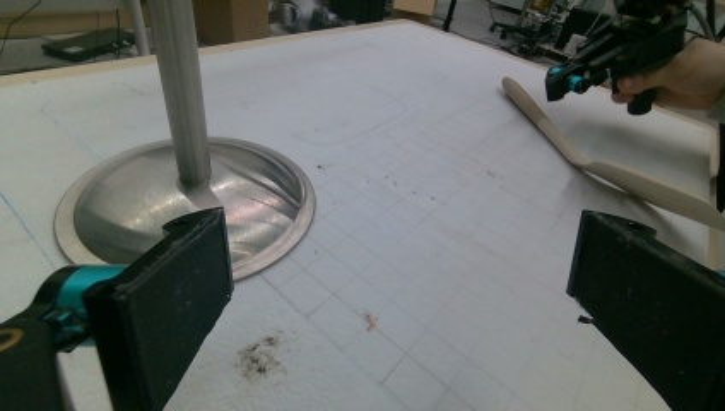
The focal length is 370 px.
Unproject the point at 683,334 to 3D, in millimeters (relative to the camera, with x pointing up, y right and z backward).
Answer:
(-22, 55, -64)

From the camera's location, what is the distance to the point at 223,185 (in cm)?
24.4

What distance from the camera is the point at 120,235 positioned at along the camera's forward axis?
204mm

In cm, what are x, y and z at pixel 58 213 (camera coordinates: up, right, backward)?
(-0.4, -17.3, -21.0)

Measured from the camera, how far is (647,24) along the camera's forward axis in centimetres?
34.9

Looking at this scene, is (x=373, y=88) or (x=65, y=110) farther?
(x=373, y=88)

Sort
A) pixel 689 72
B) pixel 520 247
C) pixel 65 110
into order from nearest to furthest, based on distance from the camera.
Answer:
pixel 520 247 → pixel 65 110 → pixel 689 72

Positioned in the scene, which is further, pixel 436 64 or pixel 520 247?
pixel 436 64

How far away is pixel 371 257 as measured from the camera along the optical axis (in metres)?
0.224

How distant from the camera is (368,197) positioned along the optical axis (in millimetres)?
269

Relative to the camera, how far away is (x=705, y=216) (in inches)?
11.26

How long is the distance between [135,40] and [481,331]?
2.079 m

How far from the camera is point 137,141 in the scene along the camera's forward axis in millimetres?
278

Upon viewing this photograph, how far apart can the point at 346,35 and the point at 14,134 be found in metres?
0.442

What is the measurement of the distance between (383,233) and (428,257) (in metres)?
0.032

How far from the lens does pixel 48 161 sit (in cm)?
24.5

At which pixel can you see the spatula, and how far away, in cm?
[631,180], 31.2 cm

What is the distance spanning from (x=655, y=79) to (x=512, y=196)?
218mm
